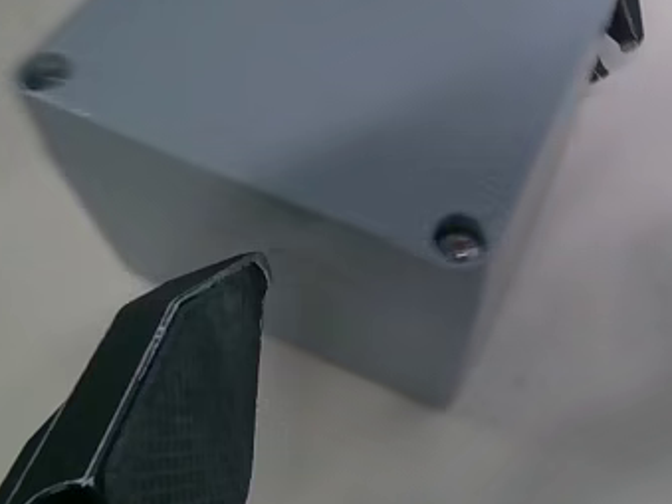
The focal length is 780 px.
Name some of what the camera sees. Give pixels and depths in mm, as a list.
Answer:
- lid (326, 18): 122 mm

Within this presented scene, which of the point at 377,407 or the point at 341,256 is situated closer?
the point at 341,256

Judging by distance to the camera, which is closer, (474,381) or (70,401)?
(70,401)

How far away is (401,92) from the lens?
11.4 cm

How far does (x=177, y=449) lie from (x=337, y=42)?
6.8 cm

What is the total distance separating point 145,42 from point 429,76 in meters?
0.04

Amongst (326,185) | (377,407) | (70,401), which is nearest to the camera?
(70,401)

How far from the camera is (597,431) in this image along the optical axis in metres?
0.15

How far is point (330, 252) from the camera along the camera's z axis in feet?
0.37

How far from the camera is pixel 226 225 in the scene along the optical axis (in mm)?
115

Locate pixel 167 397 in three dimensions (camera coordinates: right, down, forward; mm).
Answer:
(-16, 14, 77)

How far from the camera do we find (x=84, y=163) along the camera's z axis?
0.13 metres

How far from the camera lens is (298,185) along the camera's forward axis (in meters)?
0.10

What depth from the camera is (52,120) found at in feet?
0.39

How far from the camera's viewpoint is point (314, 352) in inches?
5.84

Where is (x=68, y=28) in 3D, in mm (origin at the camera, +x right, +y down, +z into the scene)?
(-40, -34, 121)

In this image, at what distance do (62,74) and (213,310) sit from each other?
0.05 m

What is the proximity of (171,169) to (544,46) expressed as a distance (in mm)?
60
